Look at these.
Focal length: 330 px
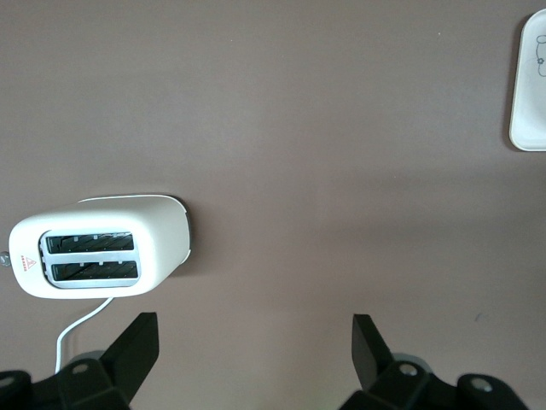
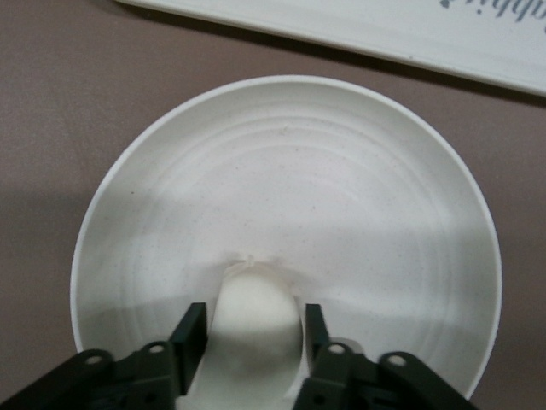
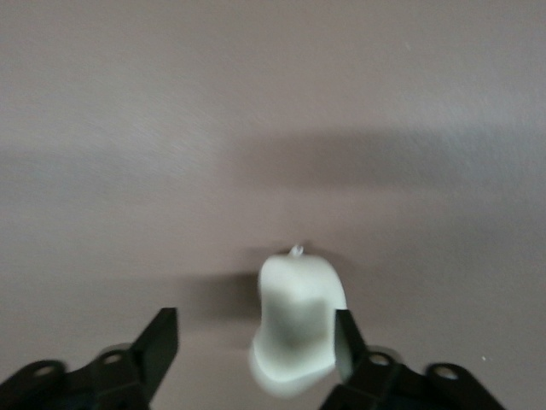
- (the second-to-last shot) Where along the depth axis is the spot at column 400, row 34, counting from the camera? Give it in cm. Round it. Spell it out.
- Seventeen centimetres.
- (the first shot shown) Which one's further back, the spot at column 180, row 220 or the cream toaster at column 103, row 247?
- The spot at column 180, row 220.
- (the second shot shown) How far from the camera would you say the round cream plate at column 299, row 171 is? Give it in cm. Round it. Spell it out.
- Seventeen centimetres.
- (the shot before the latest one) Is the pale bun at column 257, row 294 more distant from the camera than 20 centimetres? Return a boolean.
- False
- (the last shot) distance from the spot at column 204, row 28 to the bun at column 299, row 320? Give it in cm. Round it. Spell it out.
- Sixteen centimetres.
